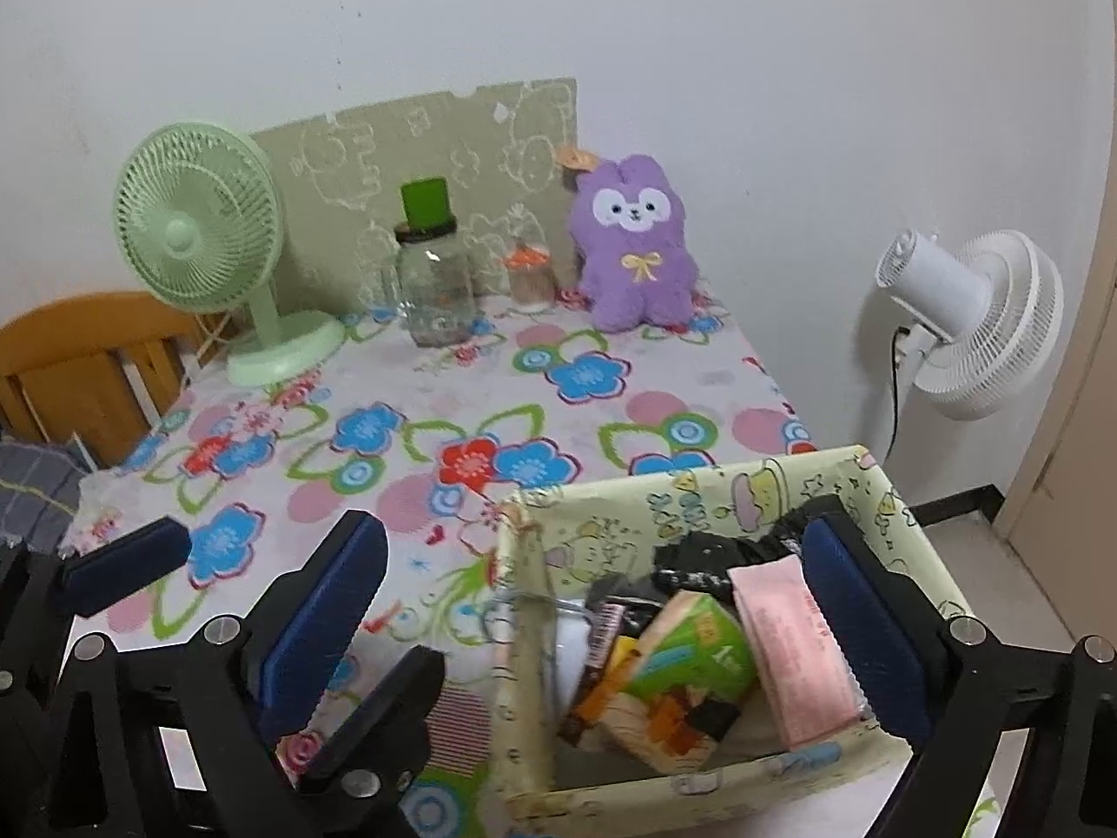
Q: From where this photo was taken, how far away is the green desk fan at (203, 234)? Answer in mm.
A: 417 mm.
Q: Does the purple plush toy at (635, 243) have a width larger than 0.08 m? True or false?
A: True.
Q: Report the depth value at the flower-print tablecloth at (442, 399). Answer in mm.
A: 506 mm.
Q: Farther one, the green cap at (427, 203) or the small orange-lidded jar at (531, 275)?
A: The small orange-lidded jar.
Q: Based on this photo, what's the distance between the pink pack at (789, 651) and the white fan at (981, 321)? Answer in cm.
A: 61 cm.
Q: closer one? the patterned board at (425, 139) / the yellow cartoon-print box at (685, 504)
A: The yellow cartoon-print box.
